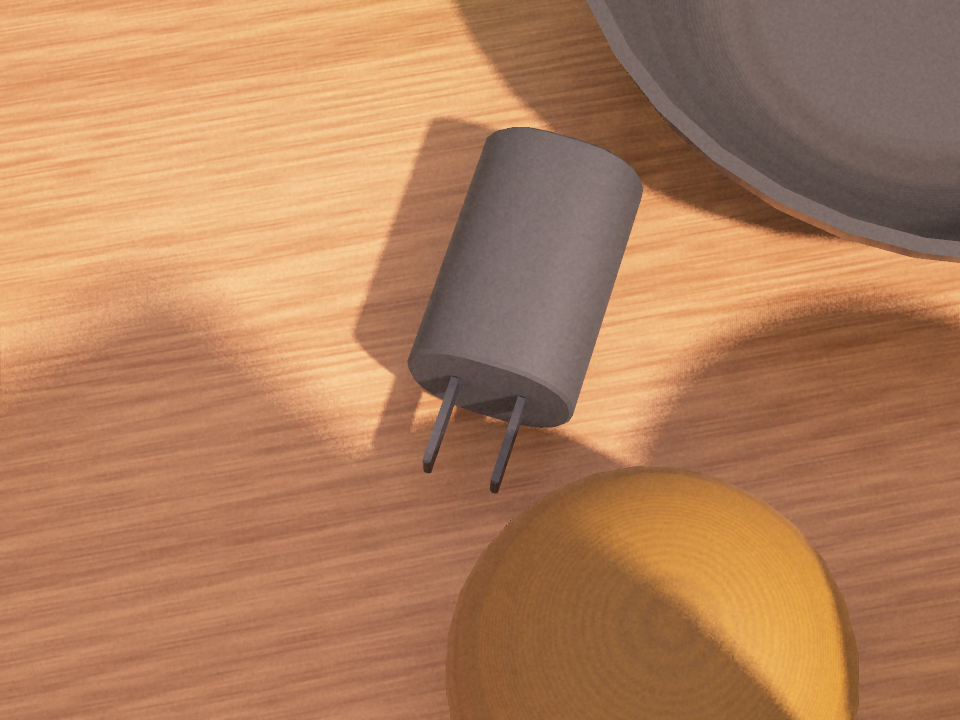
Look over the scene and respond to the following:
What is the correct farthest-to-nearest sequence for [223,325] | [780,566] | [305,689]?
[223,325] > [305,689] > [780,566]

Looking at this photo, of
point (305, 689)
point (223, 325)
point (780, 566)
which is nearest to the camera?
point (780, 566)

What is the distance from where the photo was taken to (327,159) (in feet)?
1.217

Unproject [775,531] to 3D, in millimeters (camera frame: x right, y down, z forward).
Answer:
(46, 27, 285)

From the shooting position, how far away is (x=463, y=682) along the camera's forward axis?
28.5 centimetres

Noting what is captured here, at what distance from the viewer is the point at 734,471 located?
1.139 feet

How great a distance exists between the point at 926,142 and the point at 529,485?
0.350 feet

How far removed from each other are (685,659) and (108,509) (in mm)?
126

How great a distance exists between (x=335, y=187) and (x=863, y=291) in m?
0.106

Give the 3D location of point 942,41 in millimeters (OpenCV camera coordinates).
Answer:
(94, -65, 377)

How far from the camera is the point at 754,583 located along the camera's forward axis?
0.274 meters

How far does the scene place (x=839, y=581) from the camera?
339 mm

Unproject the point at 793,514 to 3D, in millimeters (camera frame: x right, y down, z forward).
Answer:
(58, 29, 344)

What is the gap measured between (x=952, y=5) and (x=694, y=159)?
0.210 feet

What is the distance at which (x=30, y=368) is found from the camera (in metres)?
0.354

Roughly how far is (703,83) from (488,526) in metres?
0.097

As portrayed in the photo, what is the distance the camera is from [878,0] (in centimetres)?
38.1

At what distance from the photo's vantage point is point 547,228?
335 mm

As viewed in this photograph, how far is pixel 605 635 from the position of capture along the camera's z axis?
0.269 meters

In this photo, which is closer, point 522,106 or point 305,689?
point 305,689

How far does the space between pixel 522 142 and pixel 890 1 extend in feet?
0.303

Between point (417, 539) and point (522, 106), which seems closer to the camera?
point (417, 539)
